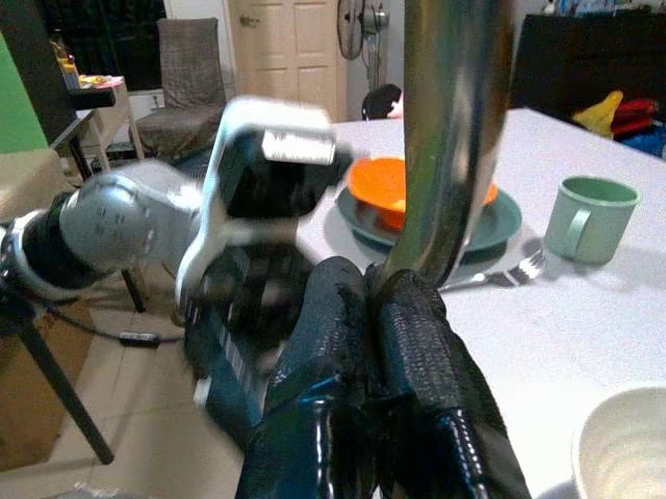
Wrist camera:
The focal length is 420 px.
the spot at pixel <434, 351> depth (from camera)	0.064 meters
the spot at pixel <634, 316> z-depth	0.396 meters
distance camera to the spot at pixel <372, 220>	0.525 meters
depth of the spot at pixel <555, 256>	0.481 meters
nearer of the spot at pixel <611, 313> and the spot at pixel <334, 269>	The spot at pixel <334, 269>
depth reading for the spot at pixel <645, 268>	0.458 meters
line length the spot at pixel <555, 256> to the spot at pixel <334, 269>	0.476 meters
